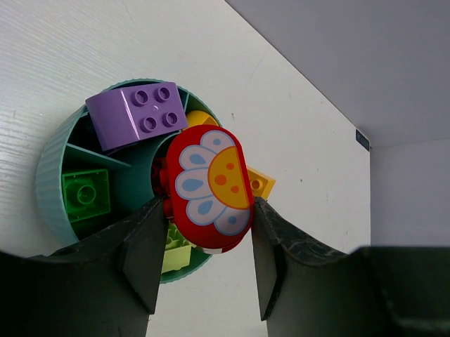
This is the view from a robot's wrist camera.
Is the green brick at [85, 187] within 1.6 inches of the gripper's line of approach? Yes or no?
No

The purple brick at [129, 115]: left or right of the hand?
Left

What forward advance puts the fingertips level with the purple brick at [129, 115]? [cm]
~4.3 centimetres

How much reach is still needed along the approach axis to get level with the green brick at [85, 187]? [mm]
~26 millimetres

